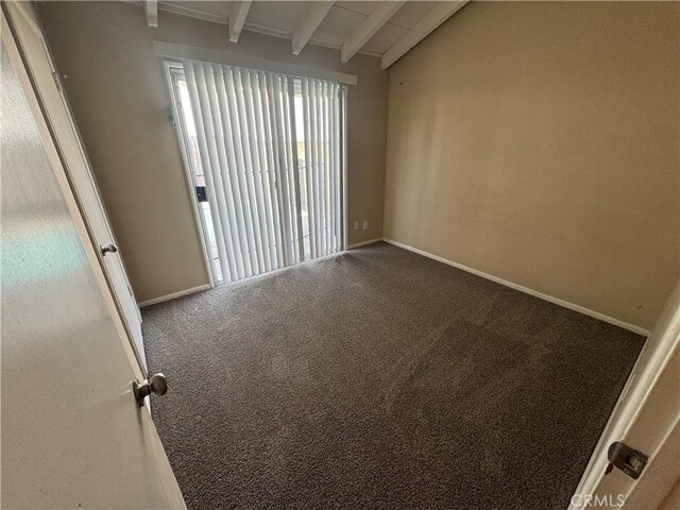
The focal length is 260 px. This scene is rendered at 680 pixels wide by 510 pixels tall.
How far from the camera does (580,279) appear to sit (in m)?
2.33

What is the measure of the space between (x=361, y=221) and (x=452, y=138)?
4.96 feet

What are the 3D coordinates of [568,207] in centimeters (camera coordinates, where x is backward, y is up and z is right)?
(-230, 41, 199)

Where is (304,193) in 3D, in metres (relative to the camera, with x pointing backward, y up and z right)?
(-3.09, 0.71, -0.42)

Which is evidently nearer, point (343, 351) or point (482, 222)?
point (343, 351)

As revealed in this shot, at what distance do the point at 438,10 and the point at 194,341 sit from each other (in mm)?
3689

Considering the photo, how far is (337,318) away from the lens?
2309mm

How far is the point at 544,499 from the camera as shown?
112cm

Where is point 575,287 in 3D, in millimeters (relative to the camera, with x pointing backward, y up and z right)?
(-2373, -290, 2108)

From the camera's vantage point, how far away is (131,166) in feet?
7.07

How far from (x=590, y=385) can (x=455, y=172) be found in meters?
2.21

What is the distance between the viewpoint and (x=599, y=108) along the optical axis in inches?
79.3

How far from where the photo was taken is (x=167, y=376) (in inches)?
67.4

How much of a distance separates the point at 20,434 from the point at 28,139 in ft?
1.61

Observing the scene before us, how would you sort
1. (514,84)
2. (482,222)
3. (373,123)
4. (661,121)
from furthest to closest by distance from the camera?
(373,123) → (482,222) → (514,84) → (661,121)

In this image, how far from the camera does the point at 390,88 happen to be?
11.1 ft

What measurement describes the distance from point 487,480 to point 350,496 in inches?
24.4

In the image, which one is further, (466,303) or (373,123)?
(373,123)

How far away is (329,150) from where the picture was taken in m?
3.16

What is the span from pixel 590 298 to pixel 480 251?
3.25 ft

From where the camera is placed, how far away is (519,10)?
7.34 ft

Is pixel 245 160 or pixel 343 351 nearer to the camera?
pixel 343 351

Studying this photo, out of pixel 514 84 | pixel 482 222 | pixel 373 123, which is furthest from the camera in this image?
pixel 373 123
